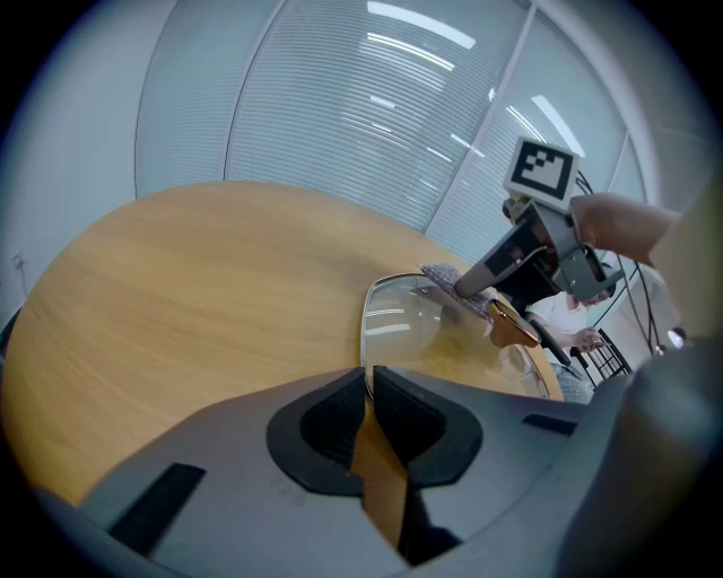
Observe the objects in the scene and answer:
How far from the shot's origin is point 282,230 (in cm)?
25.3

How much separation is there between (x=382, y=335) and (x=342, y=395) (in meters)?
0.082

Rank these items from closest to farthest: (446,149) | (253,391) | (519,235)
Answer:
(253,391) < (519,235) < (446,149)

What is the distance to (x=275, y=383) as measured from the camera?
9.1 centimetres

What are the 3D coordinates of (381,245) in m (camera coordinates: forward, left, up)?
(0.362, -0.037, 0.091)

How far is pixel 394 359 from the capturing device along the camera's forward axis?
0.454ft

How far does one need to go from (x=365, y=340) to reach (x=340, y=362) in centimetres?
3.1

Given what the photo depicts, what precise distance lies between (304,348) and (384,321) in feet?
0.278

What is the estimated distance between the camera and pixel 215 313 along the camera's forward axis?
0.107 metres

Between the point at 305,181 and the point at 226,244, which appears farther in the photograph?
the point at 305,181

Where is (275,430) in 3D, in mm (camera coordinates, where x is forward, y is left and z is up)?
(44, 30, -49)

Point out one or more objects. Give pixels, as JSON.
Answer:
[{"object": "glass pot lid", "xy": [453, 334]}]

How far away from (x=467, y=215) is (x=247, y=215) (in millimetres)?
828

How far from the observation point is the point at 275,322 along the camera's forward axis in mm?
126

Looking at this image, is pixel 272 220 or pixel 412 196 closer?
pixel 272 220

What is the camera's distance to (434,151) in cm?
55.4

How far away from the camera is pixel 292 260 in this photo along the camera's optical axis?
0.199m

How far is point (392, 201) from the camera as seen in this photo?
69.1 cm
